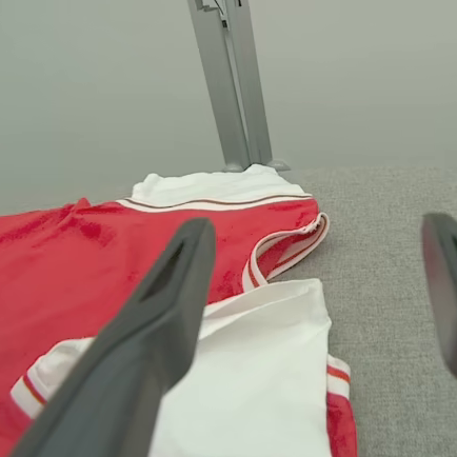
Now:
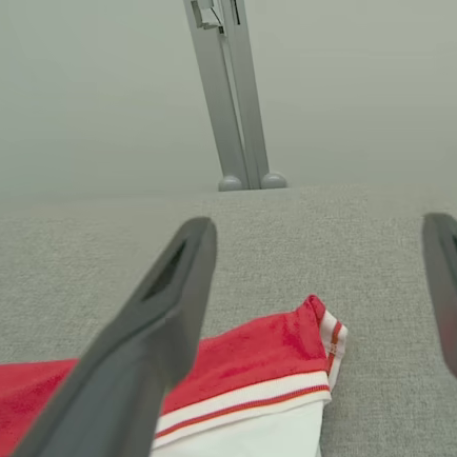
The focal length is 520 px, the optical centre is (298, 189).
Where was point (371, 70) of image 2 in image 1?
[376, 51]
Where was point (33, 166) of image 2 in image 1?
[32, 155]
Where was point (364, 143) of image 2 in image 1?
[370, 128]
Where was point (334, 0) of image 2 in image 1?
out of view
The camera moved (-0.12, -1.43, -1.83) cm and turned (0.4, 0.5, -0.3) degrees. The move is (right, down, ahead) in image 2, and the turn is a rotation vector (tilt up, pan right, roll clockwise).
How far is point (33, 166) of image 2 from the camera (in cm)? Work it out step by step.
Match in image 1: (32, 155)
Lens distortion: small
Without the rotation = (32, 155) rotated by (-0.4, -0.5, 0.3) degrees = (27, 157)
Parallax in y = 157 - 166 = -9 px, too small to triangulate
Estimated depth ~ 83.7 cm
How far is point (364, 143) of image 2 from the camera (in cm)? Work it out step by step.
Match in image 1: (370, 128)
Lens distortion: small
Without the rotation = (370, 128) rotated by (-0.4, -0.5, 0.3) degrees = (366, 132)
Parallax in y = 132 - 143 = -11 px
Pixels from centre = 132 - 189 = -57 px
Depth = (focal length * move down - pixels from centre * move ahead) / parallax = (520 * (-1.43) - (-57) * (-1.83)) / (-11) = (-743.6 - 104.31) / (-11) = -847.91 / (-11) = 77.1 cm
